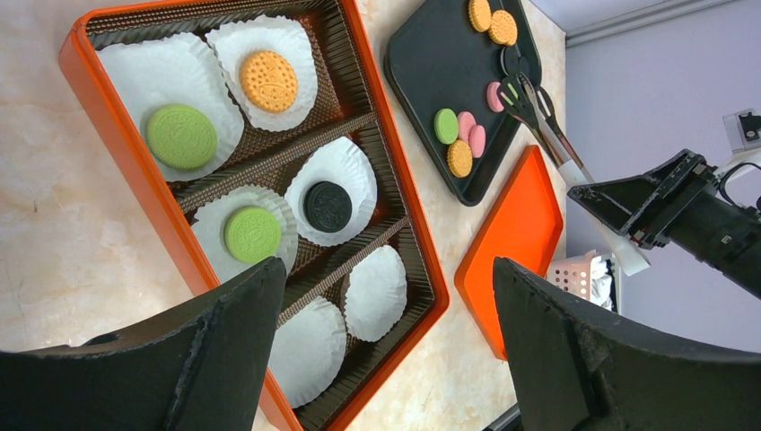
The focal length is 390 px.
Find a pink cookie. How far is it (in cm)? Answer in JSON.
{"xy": [493, 90], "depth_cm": 57.5}
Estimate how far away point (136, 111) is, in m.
0.246
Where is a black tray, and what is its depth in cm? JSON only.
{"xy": [442, 62], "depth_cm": 49.8}
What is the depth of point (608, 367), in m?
0.070
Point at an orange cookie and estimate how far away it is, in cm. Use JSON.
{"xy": [267, 75], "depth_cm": 30.5}
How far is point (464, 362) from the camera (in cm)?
53.9
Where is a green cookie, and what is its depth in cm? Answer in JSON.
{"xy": [180, 136], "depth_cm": 26.0}
